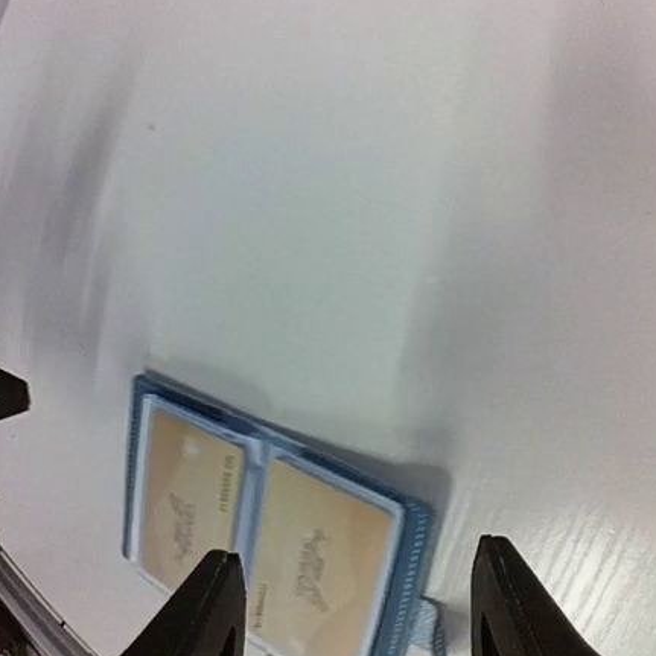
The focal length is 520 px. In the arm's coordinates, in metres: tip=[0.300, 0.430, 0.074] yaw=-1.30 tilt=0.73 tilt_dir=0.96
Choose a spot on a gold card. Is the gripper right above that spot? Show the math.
Gold card: pixel (195, 478)
Spot straight below the gripper: (461, 485)
Gap right in the picture ≈ -0.107 m
Gap up in the picture ≈ -0.008 m
Picture right, in the arm's axes = (cos(yaw), sin(yaw)) = (cos(-1.30), sin(-1.30)) = (0.267, -0.964)
Picture up, in the arm's axes = (-sin(yaw), cos(yaw)) = (0.964, 0.267)
Move = gap right × picture right + gap up × picture up = -0.107 × (0.267, -0.964) + (-0.008) × (0.964, 0.267) = (-0.036, 0.101) m
Target = tip + move = (0.300, 0.430) + (-0.036, 0.101) = (0.264, 0.531) m
Distance to move = √((-0.036)² + 0.101²) = 0.107 m
Lined up (within 0.02 m)? 0.107 ≥ 0.02, so no
